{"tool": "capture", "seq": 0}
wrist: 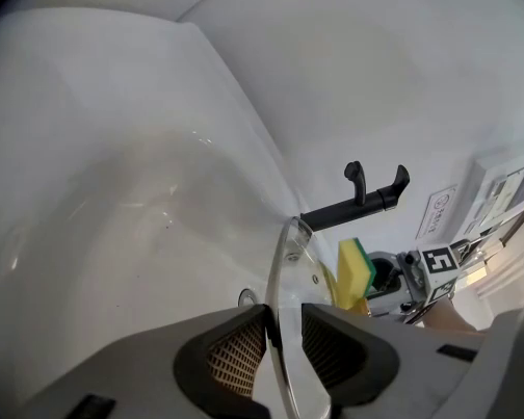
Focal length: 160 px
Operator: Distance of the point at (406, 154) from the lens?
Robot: It's 25.7 centimetres away.
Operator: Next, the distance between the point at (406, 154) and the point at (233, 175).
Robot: ~36.6 centimetres
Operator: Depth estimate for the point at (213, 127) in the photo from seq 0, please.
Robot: It's 13.8 centimetres away.
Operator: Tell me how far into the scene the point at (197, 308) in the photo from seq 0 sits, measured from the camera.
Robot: Roughly 17.1 centimetres.
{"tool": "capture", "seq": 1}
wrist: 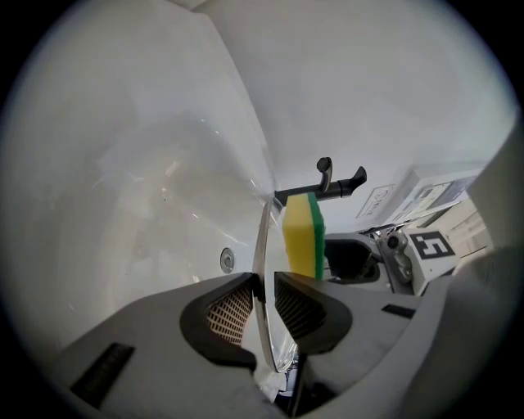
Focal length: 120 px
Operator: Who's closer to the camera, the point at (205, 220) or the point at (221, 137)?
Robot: The point at (221, 137) is the nearer one.
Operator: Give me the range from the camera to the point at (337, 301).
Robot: It's about 5.1 centimetres away.
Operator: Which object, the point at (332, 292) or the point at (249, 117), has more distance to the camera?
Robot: The more distant is the point at (249, 117).
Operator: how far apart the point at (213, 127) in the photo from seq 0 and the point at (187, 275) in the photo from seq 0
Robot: About 16.7 centimetres, straight-line.
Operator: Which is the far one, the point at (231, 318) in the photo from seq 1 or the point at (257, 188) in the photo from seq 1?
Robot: That's the point at (257, 188) in the photo from seq 1.
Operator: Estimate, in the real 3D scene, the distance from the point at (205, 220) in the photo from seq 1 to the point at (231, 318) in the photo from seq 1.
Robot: Just about 17.1 centimetres.
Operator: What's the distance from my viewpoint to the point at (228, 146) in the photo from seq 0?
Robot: It's roughly 15.6 centimetres from the lens.
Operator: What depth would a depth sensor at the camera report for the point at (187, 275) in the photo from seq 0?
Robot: Around 17.6 centimetres.
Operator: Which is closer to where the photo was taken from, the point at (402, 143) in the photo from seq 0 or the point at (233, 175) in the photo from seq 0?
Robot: The point at (233, 175) in the photo from seq 0 is closest.
